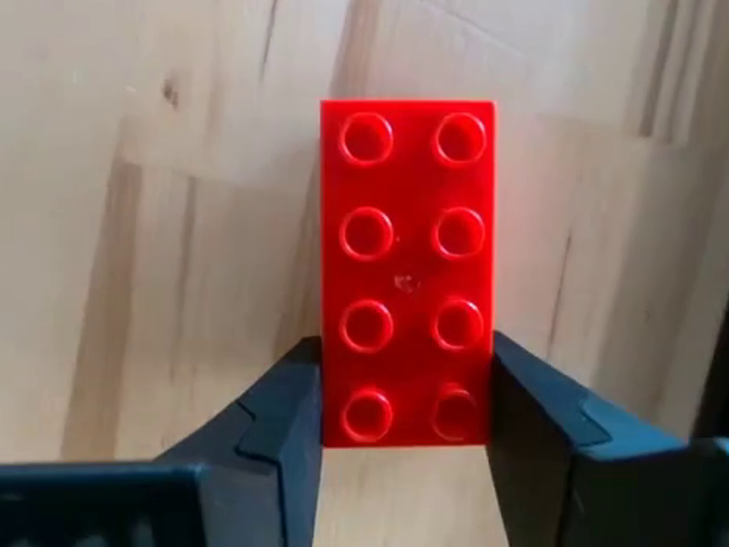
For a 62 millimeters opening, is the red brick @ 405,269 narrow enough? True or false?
true
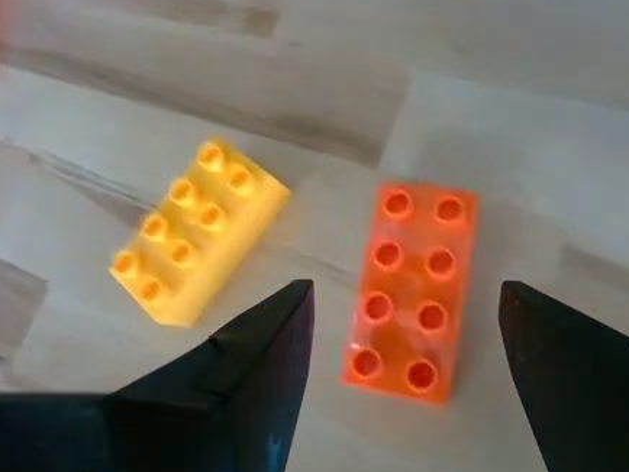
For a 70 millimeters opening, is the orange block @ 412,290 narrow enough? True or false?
true
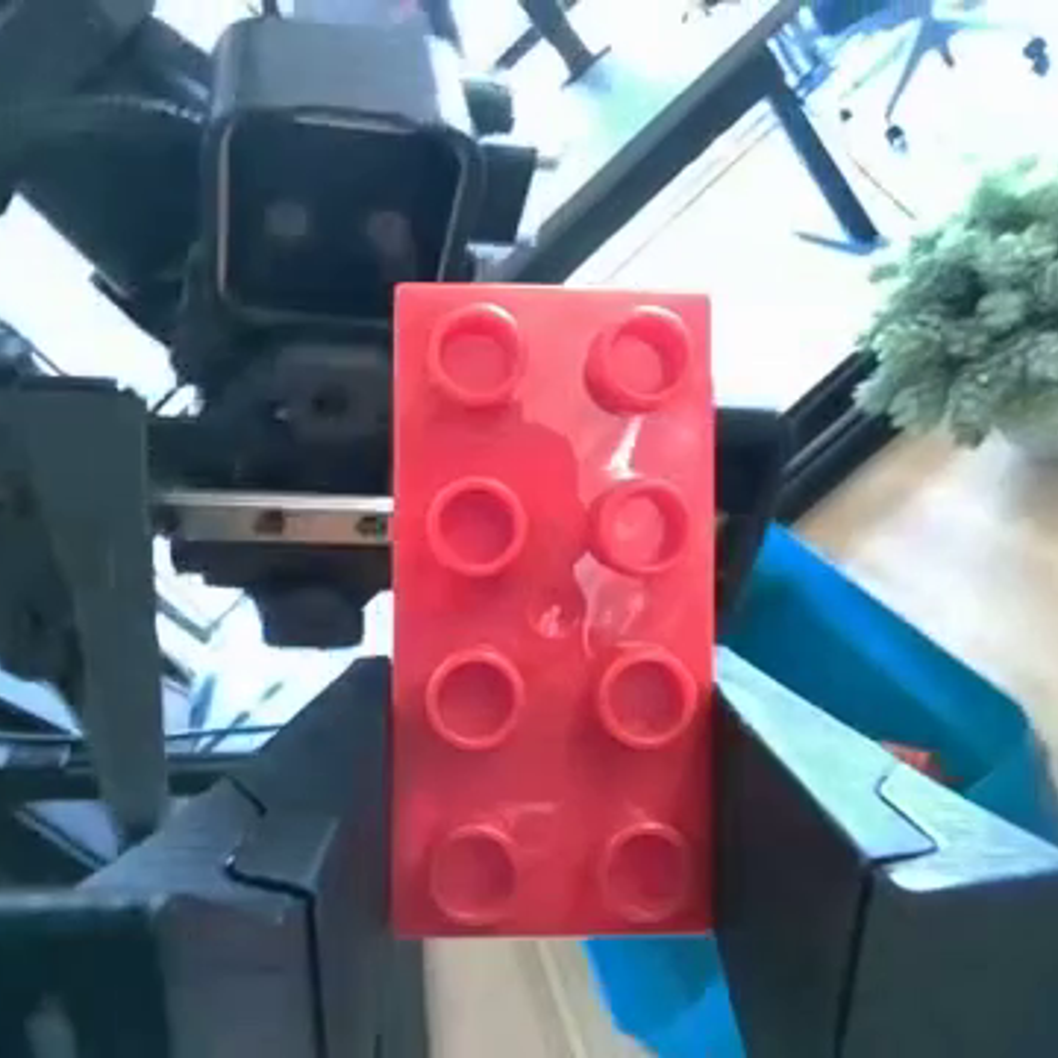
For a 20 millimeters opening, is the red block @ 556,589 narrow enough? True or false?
false
